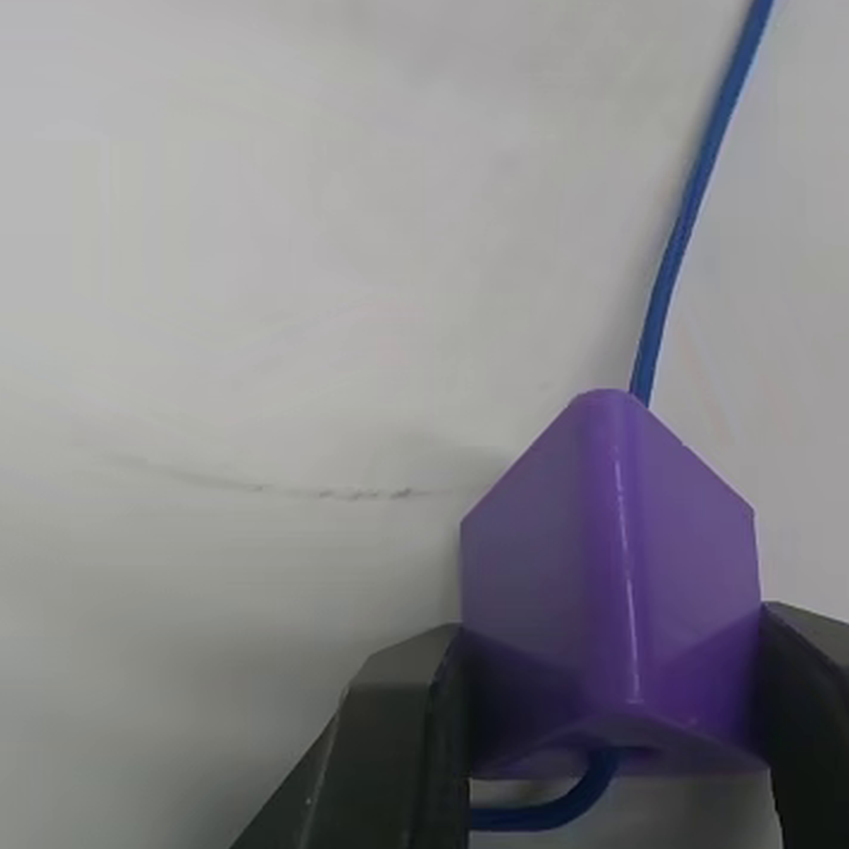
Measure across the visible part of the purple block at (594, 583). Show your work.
True size ≈ 3.0 cm
Edges: (464, 586), (757, 580)
Apparent size = √((757 - 464)² + (586 - 580)²) = 293 px
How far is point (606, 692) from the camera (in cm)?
7.5
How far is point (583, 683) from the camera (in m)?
0.077
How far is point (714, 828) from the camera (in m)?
0.094
